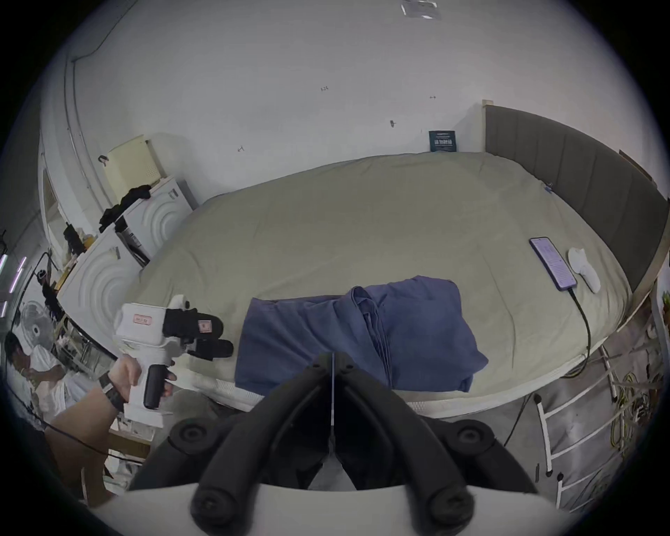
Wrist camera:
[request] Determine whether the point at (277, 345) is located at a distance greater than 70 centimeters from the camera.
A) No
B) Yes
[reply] A)
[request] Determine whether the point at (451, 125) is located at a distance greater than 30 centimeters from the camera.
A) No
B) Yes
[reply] B)
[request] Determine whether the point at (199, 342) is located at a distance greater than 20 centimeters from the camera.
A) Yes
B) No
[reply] A)
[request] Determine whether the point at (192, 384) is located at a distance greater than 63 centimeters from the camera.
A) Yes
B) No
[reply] B)
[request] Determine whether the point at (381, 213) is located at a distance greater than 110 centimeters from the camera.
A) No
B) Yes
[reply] A)
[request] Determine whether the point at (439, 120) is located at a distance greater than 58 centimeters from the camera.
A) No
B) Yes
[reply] B)
